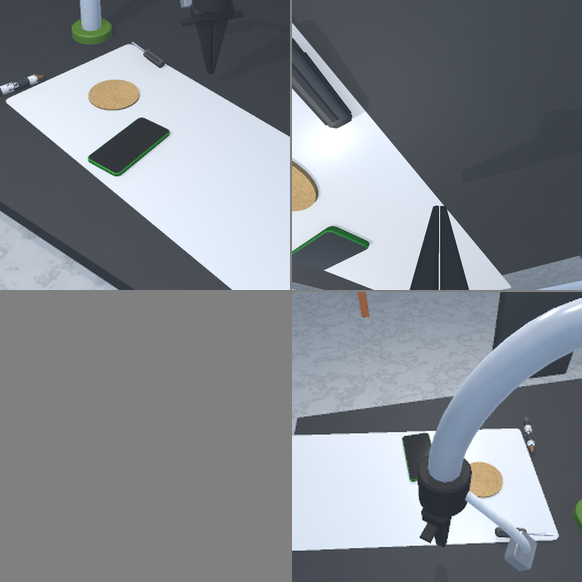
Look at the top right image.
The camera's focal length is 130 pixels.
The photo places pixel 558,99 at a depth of 11 centimeters.
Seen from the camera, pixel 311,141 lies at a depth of 12 centimeters.
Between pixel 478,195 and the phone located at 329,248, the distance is 25 centimeters.
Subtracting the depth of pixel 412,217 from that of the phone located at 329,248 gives 3 centimeters.
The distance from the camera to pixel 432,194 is 16 centimeters.
